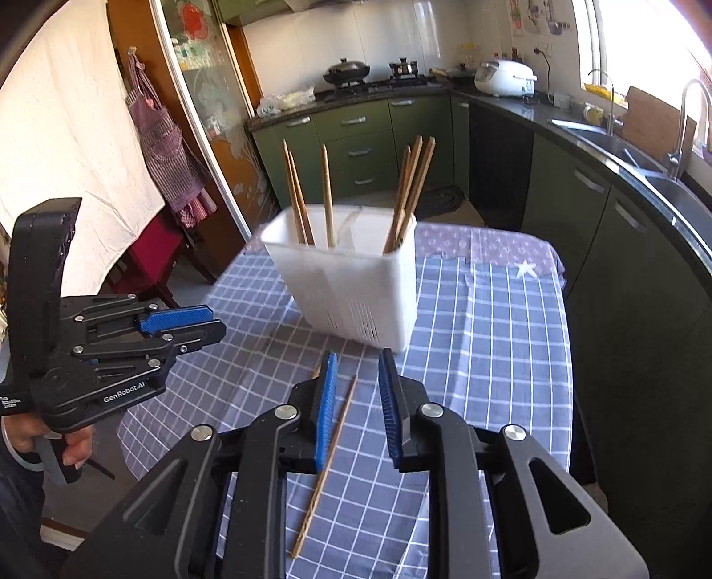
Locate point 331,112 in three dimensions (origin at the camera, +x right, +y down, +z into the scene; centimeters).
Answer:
(-13.2, -109.1, 138.9)

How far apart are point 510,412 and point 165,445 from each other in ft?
1.466

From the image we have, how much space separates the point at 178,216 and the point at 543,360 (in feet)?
4.984

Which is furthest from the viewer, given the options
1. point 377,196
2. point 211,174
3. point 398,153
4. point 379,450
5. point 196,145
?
point 377,196

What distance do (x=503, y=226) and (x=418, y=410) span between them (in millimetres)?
1393

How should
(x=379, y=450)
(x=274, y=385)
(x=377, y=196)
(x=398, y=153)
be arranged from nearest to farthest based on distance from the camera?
(x=379, y=450)
(x=274, y=385)
(x=398, y=153)
(x=377, y=196)

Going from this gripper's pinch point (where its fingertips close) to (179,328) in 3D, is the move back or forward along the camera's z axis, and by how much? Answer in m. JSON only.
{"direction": "forward", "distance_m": 0.023}

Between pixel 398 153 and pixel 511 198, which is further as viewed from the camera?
pixel 398 153

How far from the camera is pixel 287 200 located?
1857mm

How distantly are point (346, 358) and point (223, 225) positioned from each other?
1.297 meters

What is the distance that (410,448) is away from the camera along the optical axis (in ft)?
0.222

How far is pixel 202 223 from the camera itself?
133.0cm

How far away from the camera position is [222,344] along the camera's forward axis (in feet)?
1.260

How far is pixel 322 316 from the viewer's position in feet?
1.056

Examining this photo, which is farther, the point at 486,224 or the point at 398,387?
the point at 486,224

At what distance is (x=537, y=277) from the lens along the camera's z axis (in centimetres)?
34.6

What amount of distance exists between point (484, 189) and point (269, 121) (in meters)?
1.336

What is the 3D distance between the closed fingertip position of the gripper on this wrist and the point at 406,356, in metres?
0.200

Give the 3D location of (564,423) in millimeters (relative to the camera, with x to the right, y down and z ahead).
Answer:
(230, 142, 208)

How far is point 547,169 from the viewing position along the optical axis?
694mm

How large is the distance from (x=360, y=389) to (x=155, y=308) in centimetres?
22.7

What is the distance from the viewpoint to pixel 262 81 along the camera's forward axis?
1557 millimetres

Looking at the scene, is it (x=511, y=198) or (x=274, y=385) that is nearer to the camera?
(x=274, y=385)

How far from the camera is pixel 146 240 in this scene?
1043mm

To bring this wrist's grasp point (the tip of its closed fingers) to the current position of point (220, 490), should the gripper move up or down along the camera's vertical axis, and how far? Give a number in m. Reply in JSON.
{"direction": "down", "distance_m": 0.020}

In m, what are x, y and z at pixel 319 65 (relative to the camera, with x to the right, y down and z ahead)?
(-0.256, -1.700, 1.509)

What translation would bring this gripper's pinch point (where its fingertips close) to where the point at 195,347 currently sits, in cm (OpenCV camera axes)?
(-10.9, 0.0, 3.3)
